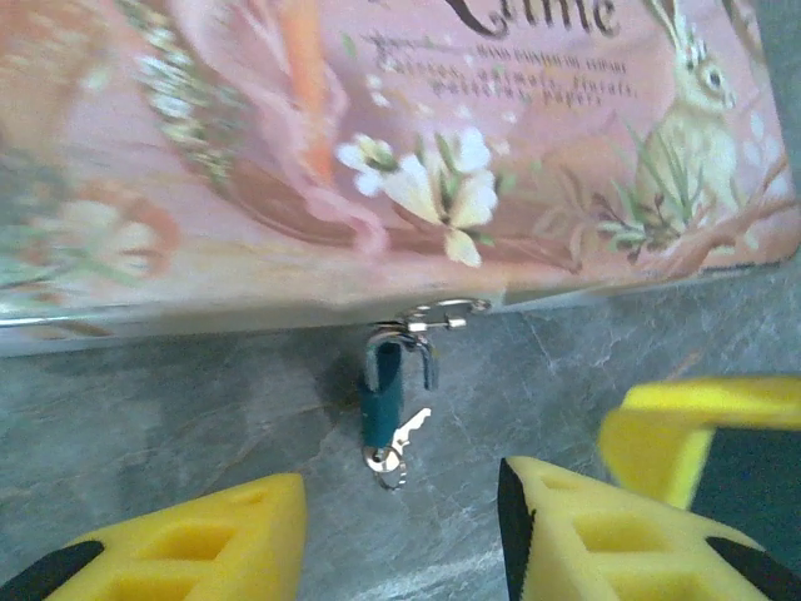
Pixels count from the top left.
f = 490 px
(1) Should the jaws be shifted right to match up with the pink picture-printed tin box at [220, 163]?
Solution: Nope.
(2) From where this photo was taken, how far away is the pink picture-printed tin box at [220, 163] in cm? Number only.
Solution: 9.0
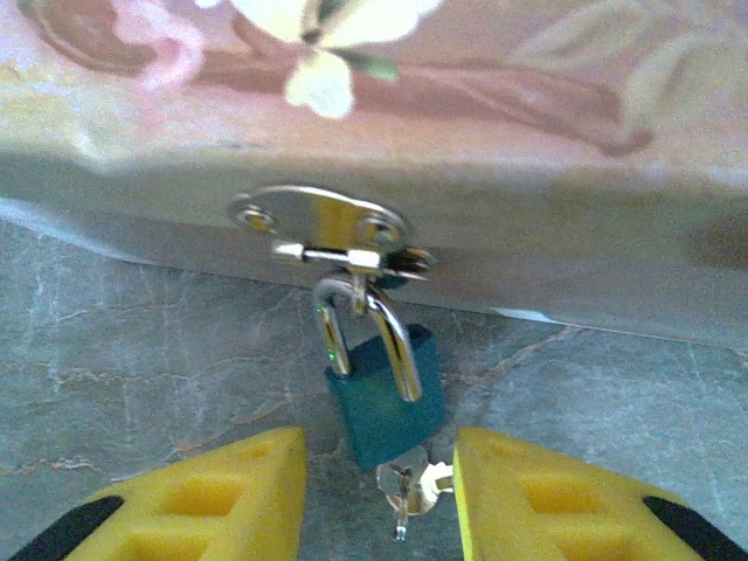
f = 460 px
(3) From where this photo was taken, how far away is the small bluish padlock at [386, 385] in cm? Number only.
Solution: 9.2
